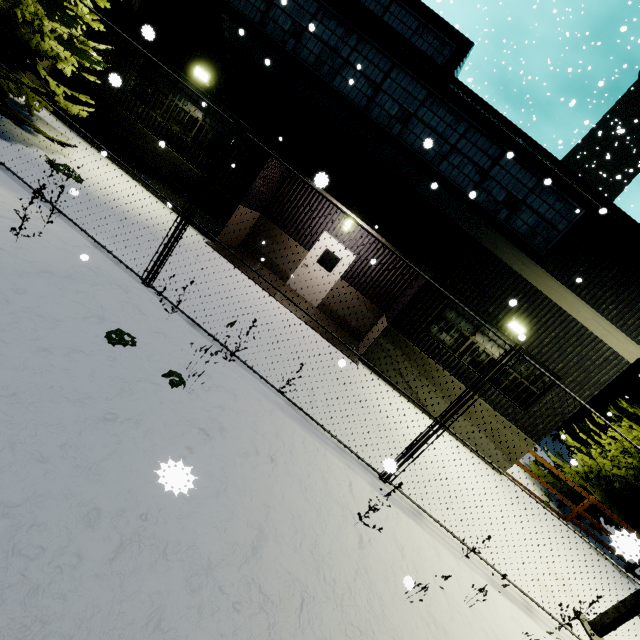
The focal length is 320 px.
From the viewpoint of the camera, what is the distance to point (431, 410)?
10.4m

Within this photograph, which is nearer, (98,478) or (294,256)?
(98,478)

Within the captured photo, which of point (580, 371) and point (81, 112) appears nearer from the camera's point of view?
point (81, 112)

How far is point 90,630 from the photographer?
1.94m

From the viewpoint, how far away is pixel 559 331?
9.33m

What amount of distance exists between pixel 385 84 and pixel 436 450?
10137 millimetres

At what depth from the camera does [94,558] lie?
2221 mm

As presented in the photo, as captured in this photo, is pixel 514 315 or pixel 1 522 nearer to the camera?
pixel 1 522

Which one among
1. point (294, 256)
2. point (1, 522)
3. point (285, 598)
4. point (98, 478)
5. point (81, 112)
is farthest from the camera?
point (294, 256)

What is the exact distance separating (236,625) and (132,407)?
2.18m

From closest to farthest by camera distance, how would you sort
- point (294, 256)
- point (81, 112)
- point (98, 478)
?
point (98, 478) → point (81, 112) → point (294, 256)

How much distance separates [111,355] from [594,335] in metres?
11.7

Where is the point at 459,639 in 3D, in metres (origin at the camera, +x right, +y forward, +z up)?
(1.63, 3.75, -3.74)

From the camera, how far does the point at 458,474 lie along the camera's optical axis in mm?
8055

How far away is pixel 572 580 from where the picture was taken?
7.34 metres

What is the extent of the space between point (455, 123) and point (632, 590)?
14804mm

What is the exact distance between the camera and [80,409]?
3.02m

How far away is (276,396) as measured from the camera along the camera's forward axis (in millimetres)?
5441

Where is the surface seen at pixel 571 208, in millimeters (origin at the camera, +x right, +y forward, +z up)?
(6944, 8836, 3079)

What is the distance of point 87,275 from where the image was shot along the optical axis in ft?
15.6

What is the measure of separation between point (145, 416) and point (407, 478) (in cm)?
488

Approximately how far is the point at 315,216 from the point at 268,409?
8561mm

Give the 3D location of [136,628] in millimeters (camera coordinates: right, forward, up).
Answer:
(-1187, 2070, -1996)
